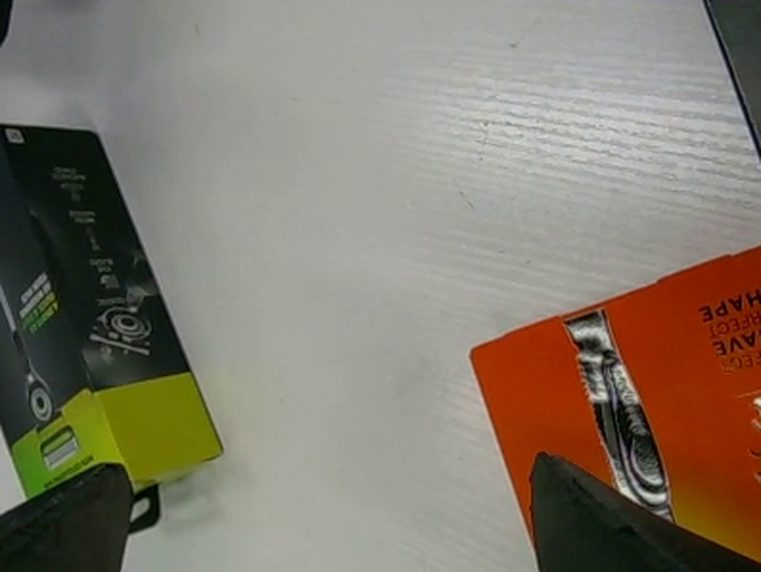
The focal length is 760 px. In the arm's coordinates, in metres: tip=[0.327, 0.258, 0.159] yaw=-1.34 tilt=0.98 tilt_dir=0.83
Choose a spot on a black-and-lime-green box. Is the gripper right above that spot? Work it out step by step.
Black-and-lime-green box: pixel (89, 377)
Where the gripper would land: (560, 406)
Offset right in the picture ≈ -0.201 m
Offset up in the picture ≈ 0.000 m
Picture right, in the arm's axes = (cos(yaw), sin(yaw)) = (cos(-1.34), sin(-1.34)) = (0.229, -0.973)
Picture up, in the arm's axes = (-sin(yaw), cos(yaw)) = (0.973, 0.229)
Move = offset right × picture right + offset up × picture up = -0.201 × (0.229, -0.973) + 0.000 × (0.973, 0.229) = (-0.046, 0.196) m
Target = tip + move = (0.327, 0.258) + (-0.046, 0.196) = (0.281, 0.454) m
Length of the move = √((-0.046)² + 0.196²) = 0.201 m
Lined up (within 0.02 m)? 0.201 ≥ 0.02, so no
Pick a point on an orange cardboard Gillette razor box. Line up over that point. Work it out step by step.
Orange cardboard Gillette razor box: pixel (689, 390)
Where the gripper would land: (560, 406)
Offset right in the picture ≈ 0.037 m
Offset up in the picture ≈ 0.008 m
Picture right, in the arm's axes = (cos(yaw), sin(yaw)) = (cos(-1.34), sin(-1.34)) = (0.229, -0.973)
Picture up, in the arm's axes = (-sin(yaw), cos(yaw)) = (0.973, 0.229)
Move = offset right × picture right + offset up × picture up = 0.037 × (0.229, -0.973) + 0.008 × (0.973, 0.229) = (0.016, -0.034) m
Target = tip + move = (0.327, 0.258) + (0.016, -0.034) = (0.343, 0.224) m
Length of the move = √(0.016² + (-0.034)²) = 0.038 m
Lined up to begin with (within 0.02 m)? 0.038 ≥ 0.02, so no
